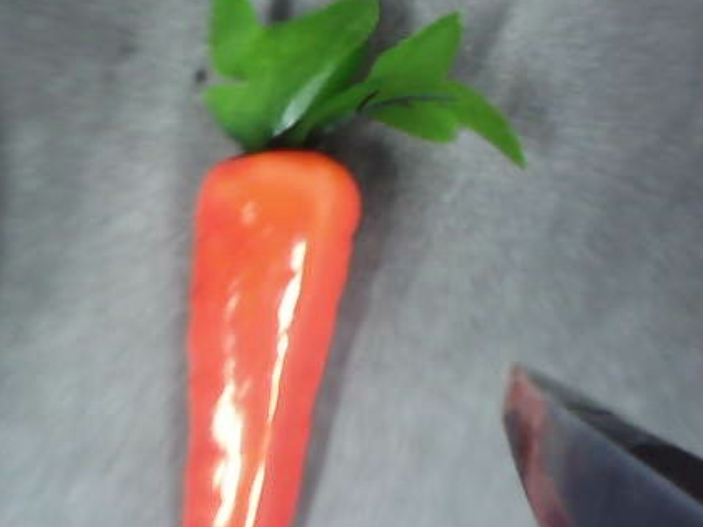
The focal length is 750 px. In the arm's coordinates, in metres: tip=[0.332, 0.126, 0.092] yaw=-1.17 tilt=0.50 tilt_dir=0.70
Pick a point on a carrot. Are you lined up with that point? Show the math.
Carrot: at (262, 290)
Spot straight below the gripper: (278, 366)
Gap right in the image ≈ -0.003 m
Gap up in the image ≈ 0.018 m
Image right, in the arm's axes = (cos(yaw), sin(yaw)) = (cos(-1.17), sin(-1.17)) = (0.390, -0.921)
Image up, in the arm's axes = (-sin(yaw), cos(yaw)) = (0.921, 0.390)
Move = gap right * image right + gap up * image up = -0.003 * (0.390, -0.921) + 0.018 * (0.921, 0.390) = (0.015, 0.010) m
New position = tip + move = (0.332, 0.126) + (0.015, 0.010) = (0.347, 0.136) m
Length of the move = sqrt(0.015^2 + 0.010^2) = 0.018 m
Lined up (within 0.02 m)? 0.018 < 0.02, so yes
